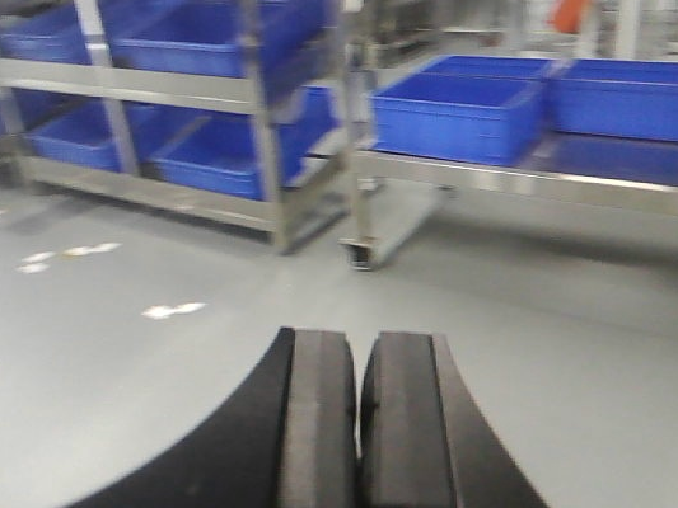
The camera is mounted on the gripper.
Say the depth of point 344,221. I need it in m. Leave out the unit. 2.26
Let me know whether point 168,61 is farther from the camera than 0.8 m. Yes
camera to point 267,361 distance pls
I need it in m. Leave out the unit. 0.12
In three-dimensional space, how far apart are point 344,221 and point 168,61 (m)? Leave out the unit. 0.79
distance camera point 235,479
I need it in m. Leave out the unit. 0.08
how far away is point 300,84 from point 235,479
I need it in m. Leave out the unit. 2.01
